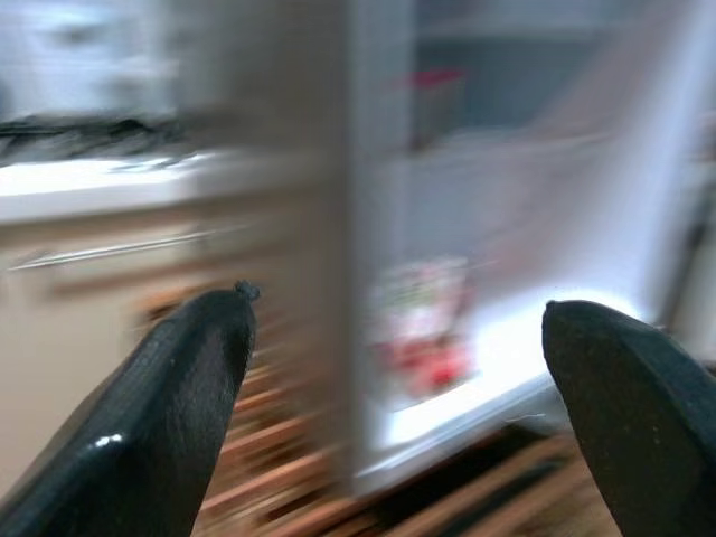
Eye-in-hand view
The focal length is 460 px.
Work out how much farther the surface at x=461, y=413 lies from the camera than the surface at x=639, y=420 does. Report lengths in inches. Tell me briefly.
Approximately 11.5 inches.
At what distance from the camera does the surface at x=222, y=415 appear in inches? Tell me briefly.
About 3.3 inches from the camera.
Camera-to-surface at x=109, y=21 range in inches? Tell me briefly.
Estimated at 31.6 inches.
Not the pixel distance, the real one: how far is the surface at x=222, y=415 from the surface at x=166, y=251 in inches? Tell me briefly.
~24.1 inches
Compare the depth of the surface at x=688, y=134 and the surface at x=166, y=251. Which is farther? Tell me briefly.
Looks like the surface at x=166, y=251.
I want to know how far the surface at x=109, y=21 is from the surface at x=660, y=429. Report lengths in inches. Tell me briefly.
About 39.3 inches.
